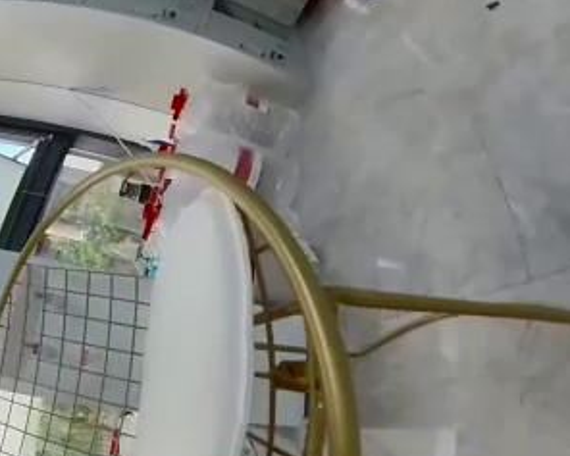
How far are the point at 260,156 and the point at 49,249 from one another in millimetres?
1058

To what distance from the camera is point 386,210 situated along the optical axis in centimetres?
71.1

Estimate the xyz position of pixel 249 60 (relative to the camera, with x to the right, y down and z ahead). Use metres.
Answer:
(-0.104, -0.663, 1.160)

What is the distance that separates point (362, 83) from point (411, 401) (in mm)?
884

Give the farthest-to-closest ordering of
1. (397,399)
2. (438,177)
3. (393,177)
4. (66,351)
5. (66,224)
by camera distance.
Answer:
(66,224) → (393,177) → (438,177) → (397,399) → (66,351)

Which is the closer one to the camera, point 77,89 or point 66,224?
point 77,89

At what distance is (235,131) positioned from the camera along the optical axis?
1.11 metres

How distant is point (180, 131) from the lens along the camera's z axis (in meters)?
1.04

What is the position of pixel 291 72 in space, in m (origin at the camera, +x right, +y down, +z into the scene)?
(0.052, -0.631, 1.225)

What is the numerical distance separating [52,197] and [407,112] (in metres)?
1.48

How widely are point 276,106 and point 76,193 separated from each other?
1078 mm

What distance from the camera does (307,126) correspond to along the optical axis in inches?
46.68

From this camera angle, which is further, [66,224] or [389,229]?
[66,224]

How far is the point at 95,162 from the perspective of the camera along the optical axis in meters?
1.45

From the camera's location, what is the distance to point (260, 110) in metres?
1.19

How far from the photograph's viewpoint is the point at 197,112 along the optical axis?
1093 mm

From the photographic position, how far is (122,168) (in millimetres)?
250

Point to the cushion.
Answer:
[191,360]
